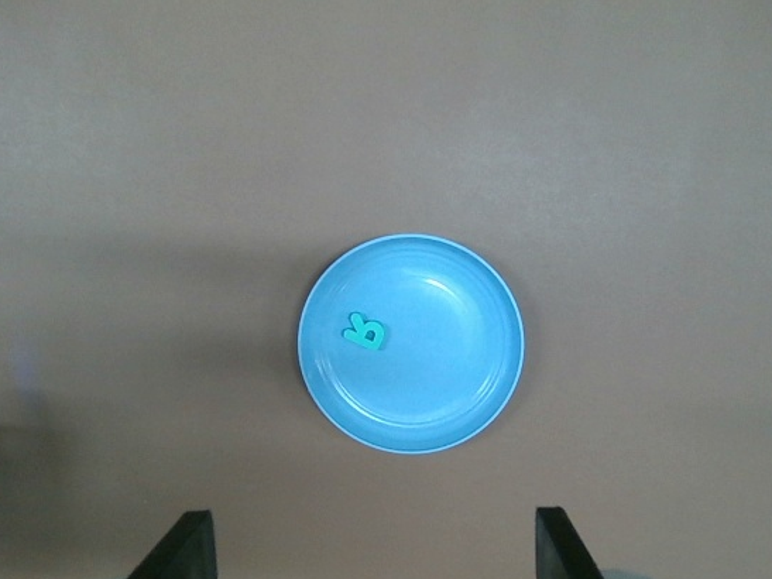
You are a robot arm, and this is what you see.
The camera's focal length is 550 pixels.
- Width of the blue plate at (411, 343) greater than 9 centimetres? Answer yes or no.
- Yes
